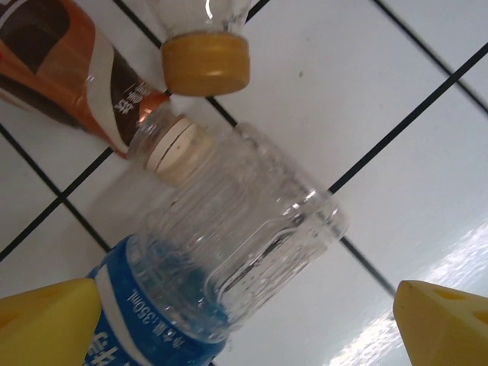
The bottle at [203, 52] appears at a camera distance of 12.5 cm.
To point right at the bottle at [203, 52], the image-frame shift for the gripper is up.
The straight-line distance between the gripper tips and the blue label is 4.3 cm.
To bring the tool in line with the bottle at [203, 52], nudge it left.
